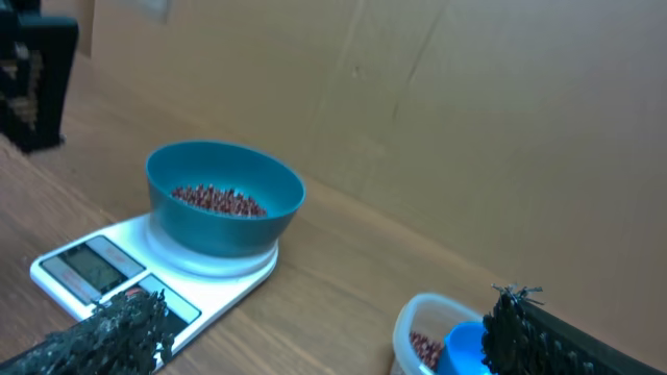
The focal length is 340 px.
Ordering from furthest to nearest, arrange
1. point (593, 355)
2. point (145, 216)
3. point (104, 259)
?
1. point (145, 216)
2. point (104, 259)
3. point (593, 355)

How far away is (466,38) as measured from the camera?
537 mm

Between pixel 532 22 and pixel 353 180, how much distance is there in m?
0.385

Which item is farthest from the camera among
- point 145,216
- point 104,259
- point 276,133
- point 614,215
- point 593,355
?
point 276,133

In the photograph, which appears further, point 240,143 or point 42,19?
point 240,143

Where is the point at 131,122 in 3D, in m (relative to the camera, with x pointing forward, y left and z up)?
(0.641, 0.380, 0.122)

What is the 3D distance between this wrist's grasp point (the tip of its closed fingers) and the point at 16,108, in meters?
0.197

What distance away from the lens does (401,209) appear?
2.111 ft

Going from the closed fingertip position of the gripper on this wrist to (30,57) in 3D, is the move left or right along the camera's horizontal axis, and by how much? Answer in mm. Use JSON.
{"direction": "left", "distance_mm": 145}

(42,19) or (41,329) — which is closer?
(42,19)

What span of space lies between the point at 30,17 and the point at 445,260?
0.578 metres

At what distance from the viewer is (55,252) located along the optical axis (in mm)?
307

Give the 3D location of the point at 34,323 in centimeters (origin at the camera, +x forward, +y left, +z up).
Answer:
(26.4, 23.3, -10.8)

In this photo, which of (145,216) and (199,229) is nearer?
(199,229)

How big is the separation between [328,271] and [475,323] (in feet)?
0.624

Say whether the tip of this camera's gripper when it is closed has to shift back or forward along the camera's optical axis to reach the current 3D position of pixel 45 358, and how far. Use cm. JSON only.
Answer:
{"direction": "back", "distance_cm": 3.8}

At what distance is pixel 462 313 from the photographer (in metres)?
0.341

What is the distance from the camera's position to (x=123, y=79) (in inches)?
32.90

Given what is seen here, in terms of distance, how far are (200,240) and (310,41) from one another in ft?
1.546

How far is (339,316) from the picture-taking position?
1.252 ft

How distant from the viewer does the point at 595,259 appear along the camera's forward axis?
1.745 ft

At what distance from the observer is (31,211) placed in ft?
1.188

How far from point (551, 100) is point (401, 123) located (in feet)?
0.759

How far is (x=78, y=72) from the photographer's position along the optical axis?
0.779m

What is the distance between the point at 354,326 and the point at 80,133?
51.8 centimetres

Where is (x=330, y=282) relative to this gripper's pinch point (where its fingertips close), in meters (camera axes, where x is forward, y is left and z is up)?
(0.331, -0.001, -0.087)

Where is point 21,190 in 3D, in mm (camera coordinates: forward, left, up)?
(385, 355, -5)
